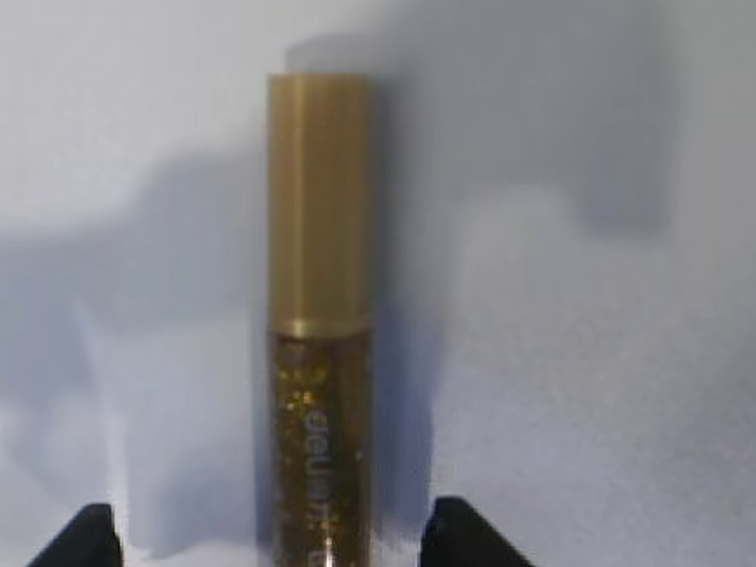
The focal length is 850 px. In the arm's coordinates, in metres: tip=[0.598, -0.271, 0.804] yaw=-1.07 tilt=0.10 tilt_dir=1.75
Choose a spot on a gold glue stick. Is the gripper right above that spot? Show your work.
Gold glue stick: at (320, 484)
Going straight down, the gripper lands at: (266, 525)
Error right in the picture ≈ 0.008 m
Error up in the picture ≈ 0.010 m
Picture right, in the arm's axes = (cos(yaw), sin(yaw)) = (cos(-1.07), sin(-1.07)) = (0.480, -0.877)
Picture up, in the arm's axes = (-sin(yaw), cos(yaw)) = (0.877, 0.480)
Move = error right · picture right + error up · picture up = 0.008 · (0.480, -0.877) + 0.010 · (0.877, 0.480) = (0.013, -0.002) m
New position = tip + move = (0.598, -0.271) + (0.013, -0.002) = (0.611, -0.273) m
Length of the move = √(0.013² + (-0.002)²) = 0.013 m
Lined up (within 0.02 m)? 0.013 < 0.02, so yes
